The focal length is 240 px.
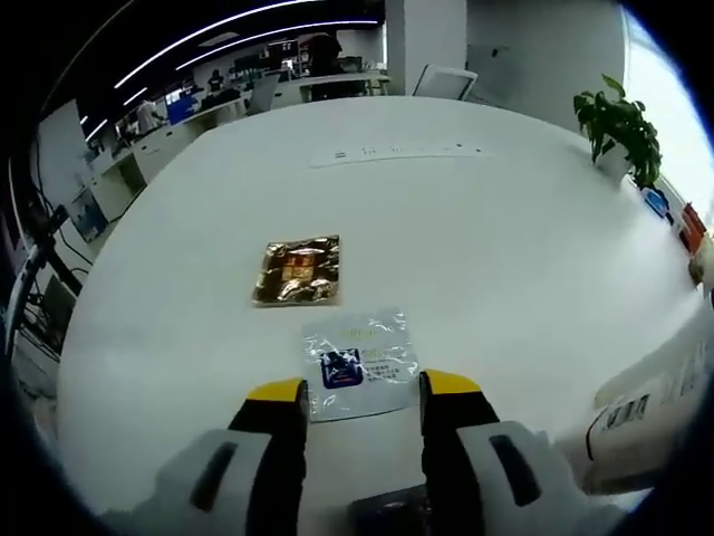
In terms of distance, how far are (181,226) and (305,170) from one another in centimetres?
18.3

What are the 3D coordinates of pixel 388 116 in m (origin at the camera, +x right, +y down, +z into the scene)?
(0.063, -0.349, 0.466)

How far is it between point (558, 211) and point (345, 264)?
284 millimetres

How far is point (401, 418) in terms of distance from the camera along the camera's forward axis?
0.107m

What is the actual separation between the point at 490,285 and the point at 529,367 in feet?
0.229

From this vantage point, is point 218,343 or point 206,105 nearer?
point 218,343

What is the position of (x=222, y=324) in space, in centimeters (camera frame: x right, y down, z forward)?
(-10.2, 4.2, 14.7)

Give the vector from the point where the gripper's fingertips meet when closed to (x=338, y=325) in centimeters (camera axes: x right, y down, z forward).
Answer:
(-1.2, -1.3, 2.2)

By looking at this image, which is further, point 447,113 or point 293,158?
point 447,113

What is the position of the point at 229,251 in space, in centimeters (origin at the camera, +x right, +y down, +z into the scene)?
(-12.4, -1.4, 19.6)

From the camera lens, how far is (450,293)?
158mm

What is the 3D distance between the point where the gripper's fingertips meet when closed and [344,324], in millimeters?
28

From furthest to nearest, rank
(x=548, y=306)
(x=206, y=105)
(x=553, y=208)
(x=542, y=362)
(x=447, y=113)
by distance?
(x=206, y=105) → (x=447, y=113) → (x=553, y=208) → (x=548, y=306) → (x=542, y=362)

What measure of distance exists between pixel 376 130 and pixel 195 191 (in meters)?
0.338

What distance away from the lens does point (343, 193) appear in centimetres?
24.4

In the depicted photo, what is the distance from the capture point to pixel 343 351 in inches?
5.31

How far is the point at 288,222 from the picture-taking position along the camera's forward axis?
0.216m

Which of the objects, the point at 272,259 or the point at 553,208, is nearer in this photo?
the point at 272,259

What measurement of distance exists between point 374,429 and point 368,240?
0.142m

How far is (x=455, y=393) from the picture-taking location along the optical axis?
76 mm

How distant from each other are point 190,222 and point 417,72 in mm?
2665

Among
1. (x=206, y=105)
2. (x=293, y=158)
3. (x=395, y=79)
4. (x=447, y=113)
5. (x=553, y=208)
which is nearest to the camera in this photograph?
(x=553, y=208)

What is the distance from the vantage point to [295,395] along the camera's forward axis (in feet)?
0.280

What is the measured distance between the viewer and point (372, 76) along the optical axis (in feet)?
5.698

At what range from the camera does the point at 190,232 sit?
0.222 meters

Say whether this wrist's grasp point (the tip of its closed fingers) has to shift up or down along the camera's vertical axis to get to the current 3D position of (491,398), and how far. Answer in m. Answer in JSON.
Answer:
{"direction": "down", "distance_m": 0.027}

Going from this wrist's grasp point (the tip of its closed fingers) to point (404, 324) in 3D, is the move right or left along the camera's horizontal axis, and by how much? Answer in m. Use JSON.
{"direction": "right", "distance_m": 0.030}
